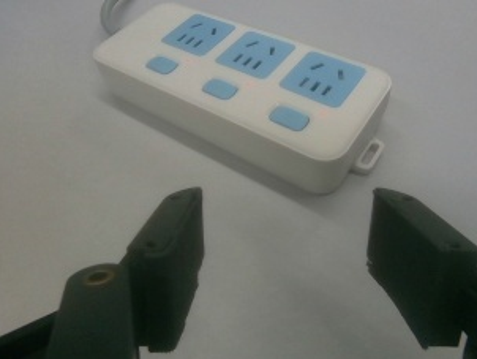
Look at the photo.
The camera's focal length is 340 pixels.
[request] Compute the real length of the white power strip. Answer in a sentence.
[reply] The length of the white power strip is about 7 in.
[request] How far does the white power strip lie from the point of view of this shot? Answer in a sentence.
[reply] In camera coordinates, the white power strip has a depth of 7 in.
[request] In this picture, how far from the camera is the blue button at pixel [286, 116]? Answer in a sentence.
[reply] The estimated depth of the blue button at pixel [286, 116] from the camera is 6 in.
